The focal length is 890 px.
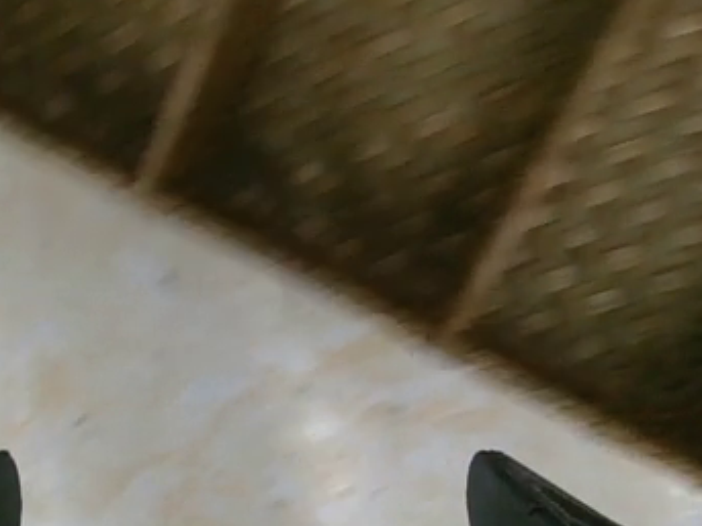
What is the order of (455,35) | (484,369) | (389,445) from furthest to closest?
(389,445)
(455,35)
(484,369)

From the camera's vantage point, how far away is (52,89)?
0.901 ft

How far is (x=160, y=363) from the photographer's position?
28.9cm

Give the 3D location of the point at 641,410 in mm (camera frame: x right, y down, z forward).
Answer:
(87, 45, 273)

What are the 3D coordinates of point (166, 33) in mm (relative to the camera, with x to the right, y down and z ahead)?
(-56, -69, 271)

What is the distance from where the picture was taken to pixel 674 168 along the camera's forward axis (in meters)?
0.266

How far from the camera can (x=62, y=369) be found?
11.49 inches

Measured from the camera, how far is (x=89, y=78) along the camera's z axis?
27.4 cm

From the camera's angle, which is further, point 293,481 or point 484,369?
point 293,481

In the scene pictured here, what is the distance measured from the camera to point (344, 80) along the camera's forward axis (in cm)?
27.0

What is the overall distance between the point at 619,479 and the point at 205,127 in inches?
6.56

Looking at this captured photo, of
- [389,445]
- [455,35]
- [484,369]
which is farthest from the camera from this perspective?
[389,445]

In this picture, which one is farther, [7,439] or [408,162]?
[7,439]

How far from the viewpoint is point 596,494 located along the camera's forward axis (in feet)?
0.927

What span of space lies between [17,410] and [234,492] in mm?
81

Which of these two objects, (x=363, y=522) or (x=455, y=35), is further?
(x=363, y=522)

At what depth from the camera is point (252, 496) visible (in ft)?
0.959

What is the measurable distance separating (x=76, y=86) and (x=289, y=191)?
2.92 inches

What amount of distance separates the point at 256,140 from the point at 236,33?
46 mm

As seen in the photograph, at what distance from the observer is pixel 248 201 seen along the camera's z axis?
0.904 ft

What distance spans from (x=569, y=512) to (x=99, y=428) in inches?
8.48

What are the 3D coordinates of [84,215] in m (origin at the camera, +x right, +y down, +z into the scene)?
(-0.087, -0.015, 0.284)

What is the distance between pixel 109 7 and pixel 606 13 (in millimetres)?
145
